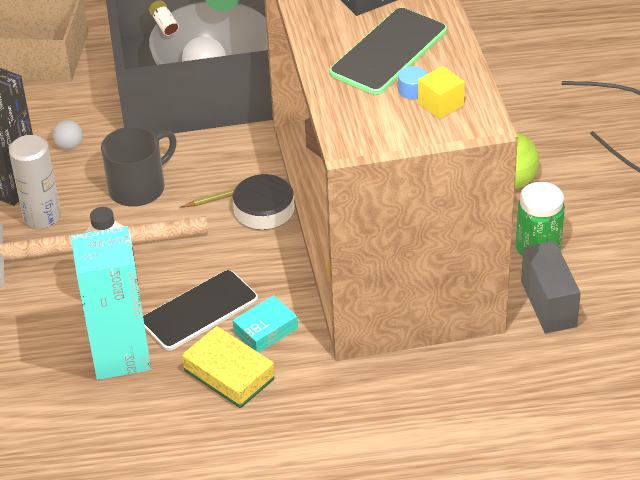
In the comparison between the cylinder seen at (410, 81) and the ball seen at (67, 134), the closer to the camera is the cylinder.
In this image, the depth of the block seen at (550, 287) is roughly 2.17 m.
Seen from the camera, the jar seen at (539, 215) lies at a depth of 2.24 m.
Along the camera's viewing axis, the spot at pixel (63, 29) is 2.70 m out.
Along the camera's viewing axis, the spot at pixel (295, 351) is 2.20 m out.
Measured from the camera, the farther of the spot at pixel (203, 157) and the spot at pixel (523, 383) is the spot at pixel (203, 157).
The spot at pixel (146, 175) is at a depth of 2.37 m.
